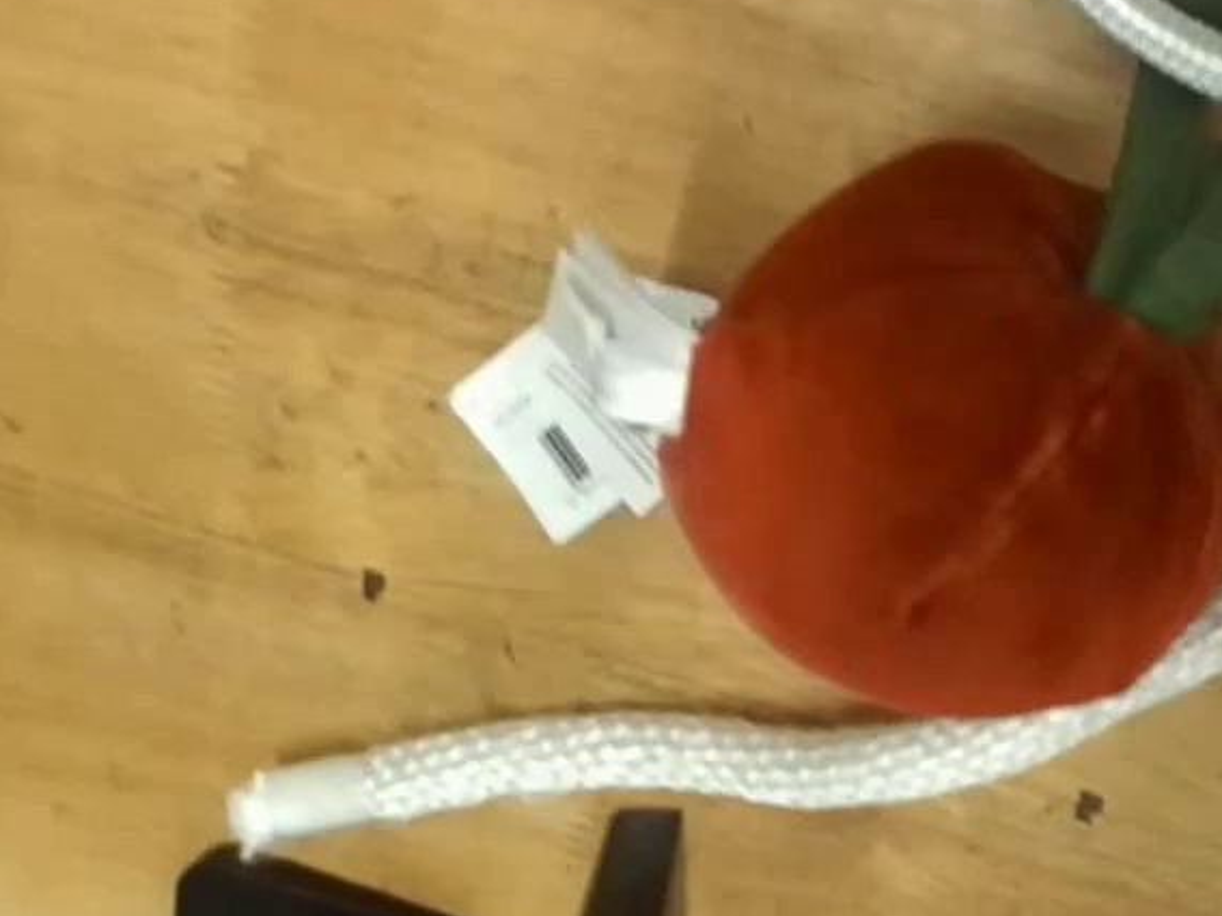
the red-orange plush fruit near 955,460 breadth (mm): 63
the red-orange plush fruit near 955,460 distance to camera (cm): 19.1
